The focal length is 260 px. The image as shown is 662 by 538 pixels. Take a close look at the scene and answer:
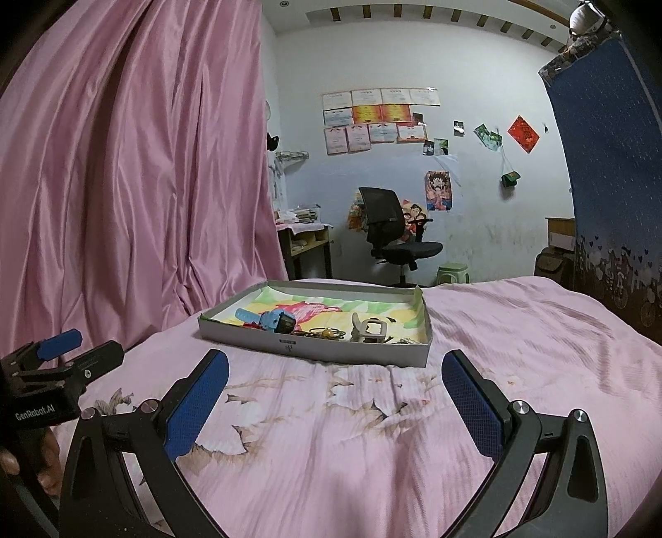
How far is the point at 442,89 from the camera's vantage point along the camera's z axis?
181.3cm

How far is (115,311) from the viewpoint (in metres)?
0.428

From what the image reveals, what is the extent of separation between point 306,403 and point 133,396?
0.614 ft

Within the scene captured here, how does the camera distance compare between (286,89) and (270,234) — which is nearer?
(270,234)

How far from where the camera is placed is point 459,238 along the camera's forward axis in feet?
6.953

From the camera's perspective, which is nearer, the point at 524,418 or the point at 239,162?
the point at 524,418

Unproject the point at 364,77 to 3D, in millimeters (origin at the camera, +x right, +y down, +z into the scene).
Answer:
(312, -2007, 1923)

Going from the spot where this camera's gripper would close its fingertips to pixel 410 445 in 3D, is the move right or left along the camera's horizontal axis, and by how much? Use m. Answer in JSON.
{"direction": "right", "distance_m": 0.059}

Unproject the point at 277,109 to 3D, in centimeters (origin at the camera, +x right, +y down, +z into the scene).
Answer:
(-55.5, -171.4, 211.0)

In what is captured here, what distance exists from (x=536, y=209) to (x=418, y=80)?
1.742 m

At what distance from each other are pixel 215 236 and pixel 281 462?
1.059 m

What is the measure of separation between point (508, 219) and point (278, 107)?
2.539 meters

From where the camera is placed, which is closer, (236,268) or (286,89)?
(236,268)

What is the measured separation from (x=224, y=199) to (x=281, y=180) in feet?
3.962

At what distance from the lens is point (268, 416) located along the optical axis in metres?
0.199

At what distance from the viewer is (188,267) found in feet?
2.965

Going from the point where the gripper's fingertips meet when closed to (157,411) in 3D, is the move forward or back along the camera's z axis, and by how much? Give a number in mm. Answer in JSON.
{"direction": "back", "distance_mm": 71}

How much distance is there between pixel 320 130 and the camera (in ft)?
6.993

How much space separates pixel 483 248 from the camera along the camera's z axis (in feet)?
6.846

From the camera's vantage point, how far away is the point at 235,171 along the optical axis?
118.2 cm

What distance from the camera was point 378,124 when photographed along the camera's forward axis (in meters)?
2.027

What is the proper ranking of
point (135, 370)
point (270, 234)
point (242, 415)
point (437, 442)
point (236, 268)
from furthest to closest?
point (270, 234) > point (236, 268) > point (135, 370) > point (242, 415) > point (437, 442)

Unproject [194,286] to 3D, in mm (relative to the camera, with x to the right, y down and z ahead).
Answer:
(-512, 27, 846)

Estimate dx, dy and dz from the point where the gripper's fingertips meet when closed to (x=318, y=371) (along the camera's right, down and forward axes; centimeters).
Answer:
(-1.8, 7.4, 16.2)

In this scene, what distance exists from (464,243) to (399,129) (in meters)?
1.218

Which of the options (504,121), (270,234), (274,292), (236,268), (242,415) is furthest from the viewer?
(504,121)

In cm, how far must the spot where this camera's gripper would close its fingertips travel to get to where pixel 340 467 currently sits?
9.5
